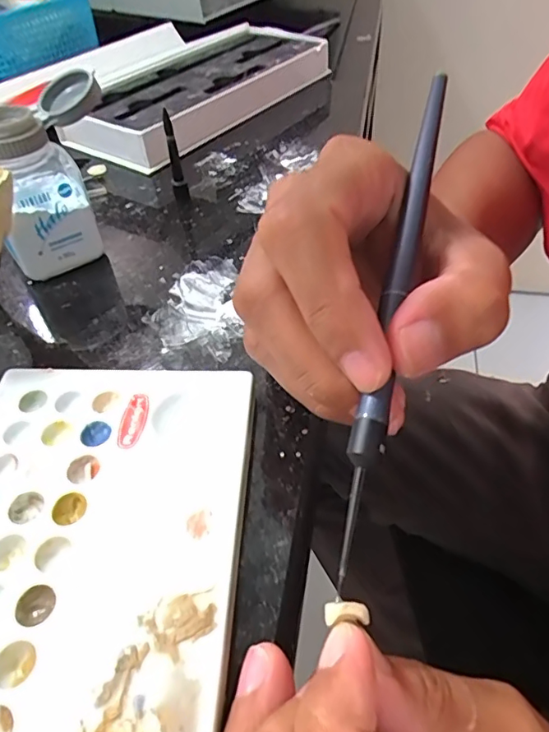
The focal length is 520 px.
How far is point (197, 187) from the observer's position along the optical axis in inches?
12.11

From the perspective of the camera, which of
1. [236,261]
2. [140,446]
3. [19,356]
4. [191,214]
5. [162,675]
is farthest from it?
[191,214]

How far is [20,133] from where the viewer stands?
0.697 ft

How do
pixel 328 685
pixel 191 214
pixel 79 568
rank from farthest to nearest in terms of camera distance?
pixel 191 214 > pixel 79 568 > pixel 328 685

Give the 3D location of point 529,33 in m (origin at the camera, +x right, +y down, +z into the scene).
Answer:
(0.457, -0.596, 0.924)

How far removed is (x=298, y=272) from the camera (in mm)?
124

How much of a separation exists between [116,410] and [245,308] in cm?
7.2

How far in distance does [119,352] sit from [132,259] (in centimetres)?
6.8

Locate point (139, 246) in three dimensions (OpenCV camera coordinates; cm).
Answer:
(-7.0, -6.2, 26.9)

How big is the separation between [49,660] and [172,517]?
45 millimetres

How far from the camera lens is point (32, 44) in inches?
19.01

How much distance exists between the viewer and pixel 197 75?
376 millimetres

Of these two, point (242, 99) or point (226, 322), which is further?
point (242, 99)

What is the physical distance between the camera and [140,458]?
167 millimetres

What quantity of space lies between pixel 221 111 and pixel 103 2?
355 millimetres

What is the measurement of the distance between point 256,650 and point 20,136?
21.1 cm

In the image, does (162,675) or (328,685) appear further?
(162,675)

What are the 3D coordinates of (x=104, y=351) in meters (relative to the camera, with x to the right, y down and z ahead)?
(-0.071, -0.006, 0.215)

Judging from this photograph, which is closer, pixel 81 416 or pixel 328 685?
pixel 328 685

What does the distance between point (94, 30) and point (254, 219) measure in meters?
0.438

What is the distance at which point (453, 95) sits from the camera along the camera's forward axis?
0.949 meters

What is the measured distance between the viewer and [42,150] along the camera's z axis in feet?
0.729

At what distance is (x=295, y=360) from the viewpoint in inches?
5.38
